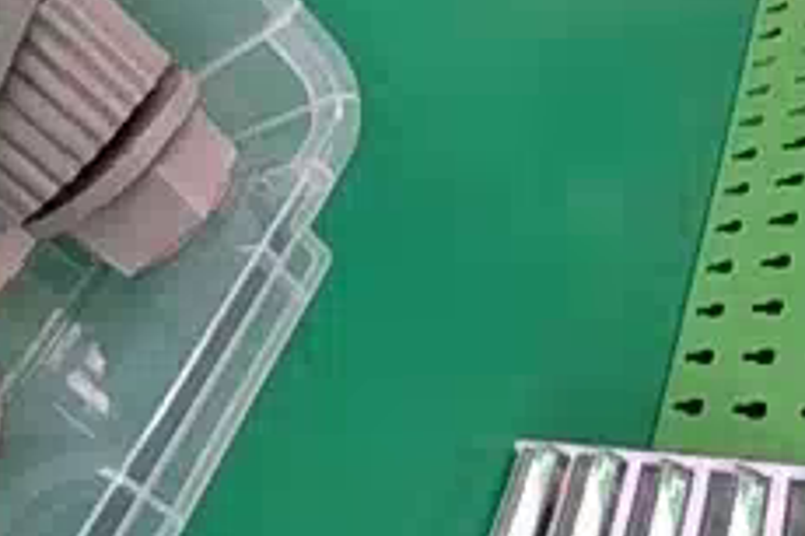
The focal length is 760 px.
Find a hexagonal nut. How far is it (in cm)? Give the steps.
Position in the image: (141, 225)
Endpoints: (106, 258), (227, 141)
Span in pixels = √((227 − 106)² + (258 − 141)²) = 168 px
Real span ≈ 7.2 cm
Distance = focal length × real span / span in pixels = 760 × 7.2 / 168 = 32.6 cm
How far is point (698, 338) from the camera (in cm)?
67.3
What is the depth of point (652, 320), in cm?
67.0
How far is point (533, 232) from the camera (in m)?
0.60
